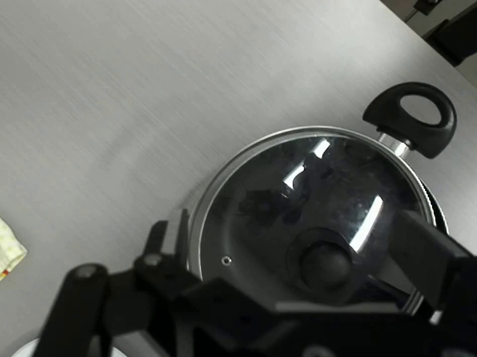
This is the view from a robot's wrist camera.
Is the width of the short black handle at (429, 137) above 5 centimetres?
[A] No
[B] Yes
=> [B]
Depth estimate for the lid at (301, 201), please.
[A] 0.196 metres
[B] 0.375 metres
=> [B]
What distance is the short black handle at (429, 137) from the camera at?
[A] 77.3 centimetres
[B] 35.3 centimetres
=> [B]
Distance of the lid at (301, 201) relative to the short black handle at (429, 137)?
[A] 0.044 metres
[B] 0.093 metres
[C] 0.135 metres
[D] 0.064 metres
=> [C]
